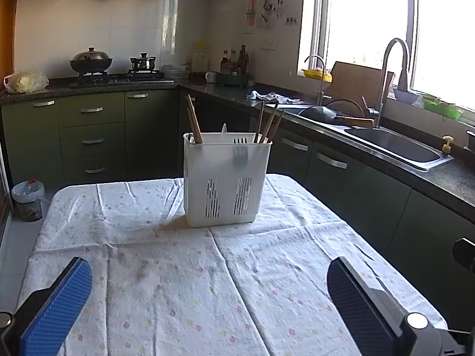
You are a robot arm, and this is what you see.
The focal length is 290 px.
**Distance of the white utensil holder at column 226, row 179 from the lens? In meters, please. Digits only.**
0.48

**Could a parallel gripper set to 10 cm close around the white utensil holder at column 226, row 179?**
No

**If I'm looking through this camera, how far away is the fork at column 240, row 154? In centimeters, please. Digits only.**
46

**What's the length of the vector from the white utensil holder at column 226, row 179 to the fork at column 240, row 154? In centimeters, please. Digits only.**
5

